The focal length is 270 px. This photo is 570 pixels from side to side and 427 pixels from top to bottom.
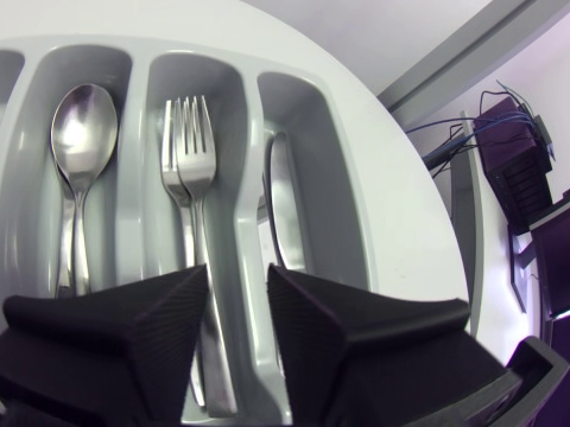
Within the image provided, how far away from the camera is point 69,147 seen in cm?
11.1

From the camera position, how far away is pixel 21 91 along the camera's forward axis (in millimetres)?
71

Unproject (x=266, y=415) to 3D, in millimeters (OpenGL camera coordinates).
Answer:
(-5, -105, -111)

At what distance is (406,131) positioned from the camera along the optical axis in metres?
0.391

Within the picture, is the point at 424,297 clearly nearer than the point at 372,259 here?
No

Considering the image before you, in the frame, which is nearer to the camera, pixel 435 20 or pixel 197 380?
pixel 197 380

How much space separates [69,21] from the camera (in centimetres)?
14.3

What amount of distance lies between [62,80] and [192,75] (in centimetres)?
8.2

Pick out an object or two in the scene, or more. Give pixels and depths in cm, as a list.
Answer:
- spoon (84,125): 11.5 cm
- knife (280,214): 19.0 cm

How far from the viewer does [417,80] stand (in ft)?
1.086

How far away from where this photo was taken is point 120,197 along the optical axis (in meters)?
0.112

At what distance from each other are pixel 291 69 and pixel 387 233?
18.1 centimetres

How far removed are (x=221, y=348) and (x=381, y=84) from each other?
768mm

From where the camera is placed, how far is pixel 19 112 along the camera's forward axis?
7.0cm

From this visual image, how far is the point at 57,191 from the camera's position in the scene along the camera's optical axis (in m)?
0.114

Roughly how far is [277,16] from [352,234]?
1.420 feet

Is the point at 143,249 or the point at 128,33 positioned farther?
the point at 128,33

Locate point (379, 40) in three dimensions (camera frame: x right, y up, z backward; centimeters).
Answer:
(23.5, 38.7, -50.3)
